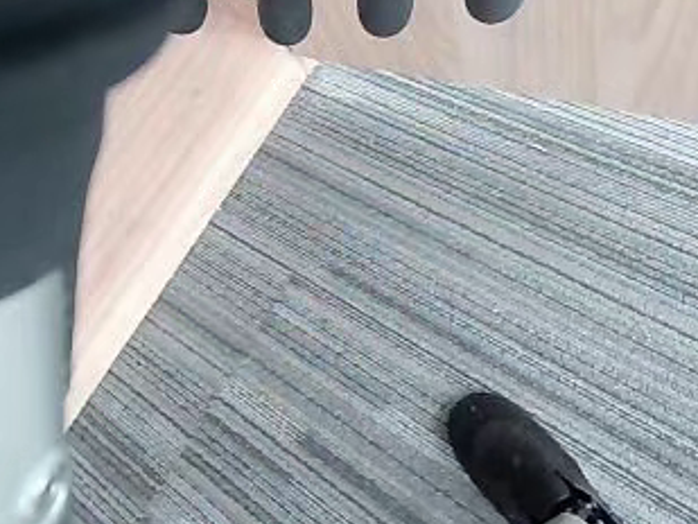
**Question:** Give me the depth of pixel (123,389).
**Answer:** 64.3 centimeters

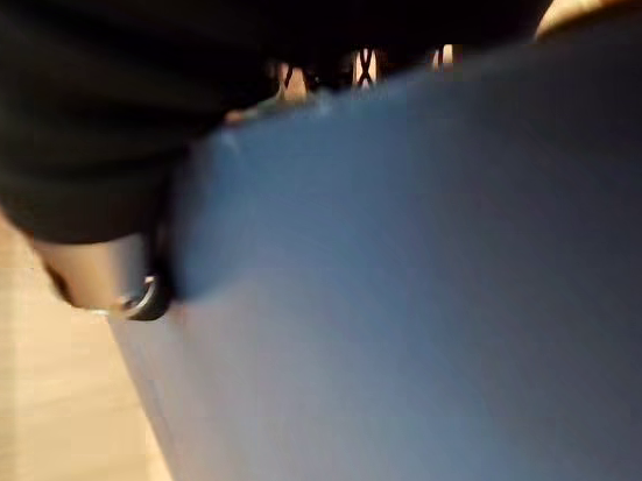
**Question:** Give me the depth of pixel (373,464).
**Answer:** 7.0 centimeters

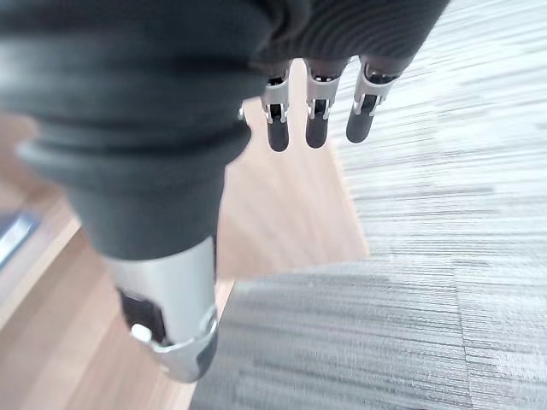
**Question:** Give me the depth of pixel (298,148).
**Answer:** 40.6 centimeters

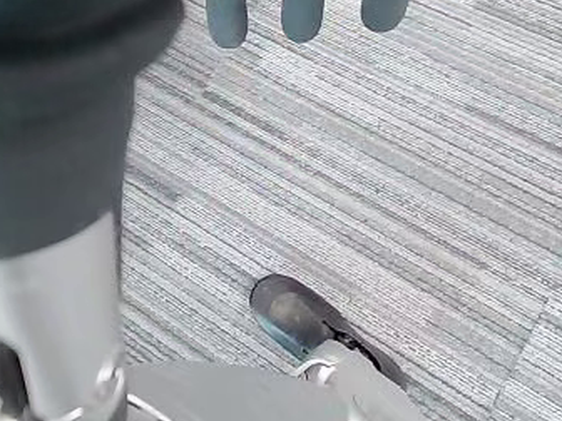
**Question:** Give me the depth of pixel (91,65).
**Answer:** 5.3 centimeters

